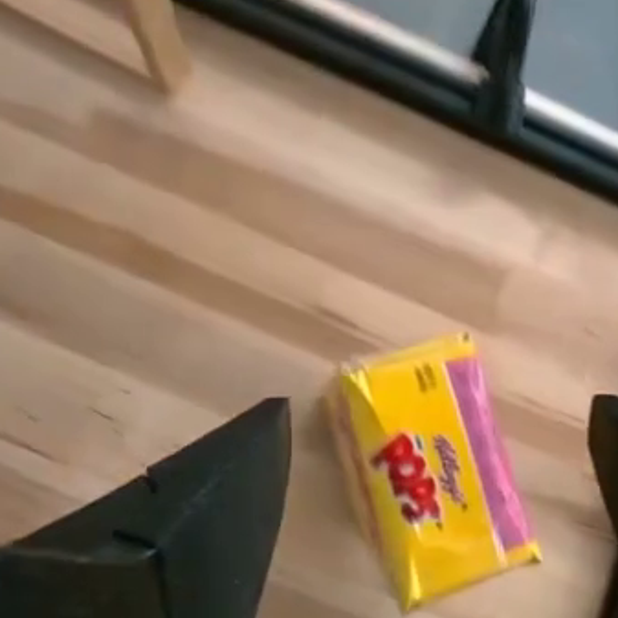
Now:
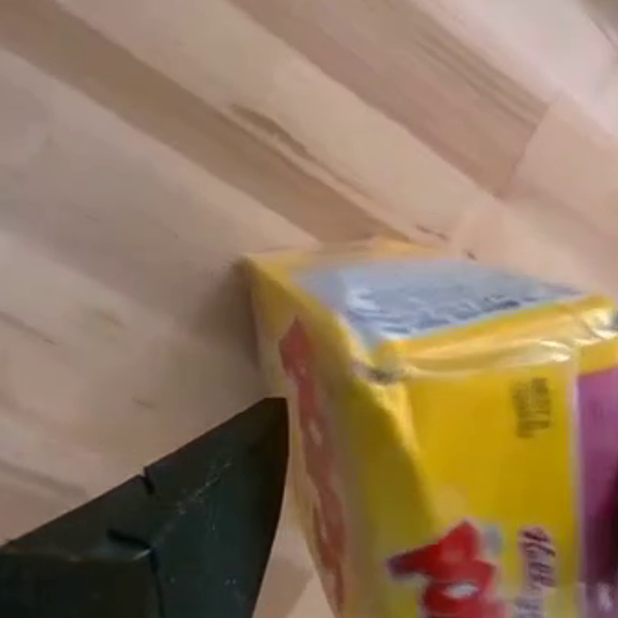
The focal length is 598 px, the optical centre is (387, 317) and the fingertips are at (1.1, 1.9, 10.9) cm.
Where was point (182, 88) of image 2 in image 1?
[280, 302]
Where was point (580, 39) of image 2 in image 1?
[517, 228]
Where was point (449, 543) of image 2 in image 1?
[396, 444]
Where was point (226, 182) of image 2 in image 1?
[308, 350]
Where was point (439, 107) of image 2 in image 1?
[433, 285]
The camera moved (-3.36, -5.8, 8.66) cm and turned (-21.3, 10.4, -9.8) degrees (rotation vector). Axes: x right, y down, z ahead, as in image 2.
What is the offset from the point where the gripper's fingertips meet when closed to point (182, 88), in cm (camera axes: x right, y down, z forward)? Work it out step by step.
Match in image 1: (280, 302)
Lens distortion: small
With the camera's turn undone = (280, 302) rotated by (21.3, -10.4, 9.8) degrees = (172, 27)
Parallax in y = 27 − 88 = -61 px
Pixels from centre = 27 − 317 = -290 px
Depth = (focal length × move down − pixels from centre × move ahead) / parallax = (598 × (-5.8) − (-290) × 8.66) / (-61) = (-3468.4 − (-2511.4)) / (-61) = -957 / (-61) = 15.7 cm
Right of the camera = (x − centre x) × depth / focal length = (182 − 387) × 15.7 / 598 = -5.4 cm
Down from the camera = (y − centre y) × depth / focal length = (88 − 317) × 15.7 / 598 = -6.0 cm
Offset = (right, down, depth) − fingertips = (-5.4, -6.0, 15.7) − (1.1, 1.9, 10.9) = (-6.5, -7.9, 4.8) cm
Between the fingers? no
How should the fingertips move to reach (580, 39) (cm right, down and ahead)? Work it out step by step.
Match in image 1: (517, 228)
Lens distortion: small
With the camera's turn undone = (517, 228) rotated by (21.3, -10.4, 9.8) degrees = (450, 0)
Parallax in x = 450 − 580 = -130 px
Pixels from centre = 450 − 387 = 63 px
Depth = (focal length × move right − pixels from centre × move ahead) / parallax = (598 × (-3.36) − 63 × 8.66) / (-130) = (-2009.28 − 545.58) / (-130) = -2554.86 / (-130) = 19.7 cm
Right of the camera = (x − centre x) × depth / focal length = (580 − 387) × 19.7 / 598 = 6.4 cm
Down from the camera = (y − centre y) × depth / focal length = (39 − 317) × 19.7 / 598 = -9.2 cm
Offset = (right, down, depth) − fingertips = (6.4, -9.2, 19.7) − (1.1, 1.9, 10.9) = (5.3, -11.1, 8.8) cm
Between the fingers? no
